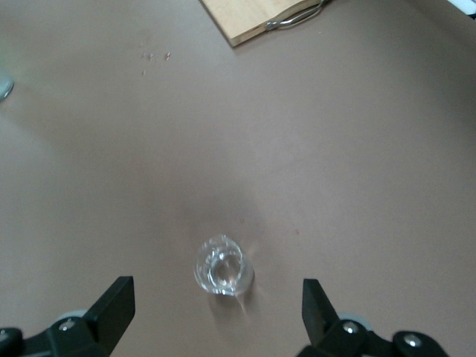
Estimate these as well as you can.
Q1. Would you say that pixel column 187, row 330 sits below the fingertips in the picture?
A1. yes

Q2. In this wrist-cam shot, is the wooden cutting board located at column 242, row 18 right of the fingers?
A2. yes

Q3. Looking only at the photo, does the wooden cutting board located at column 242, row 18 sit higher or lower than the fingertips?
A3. higher

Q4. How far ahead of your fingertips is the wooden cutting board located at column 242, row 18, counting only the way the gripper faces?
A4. about 0.341 meters

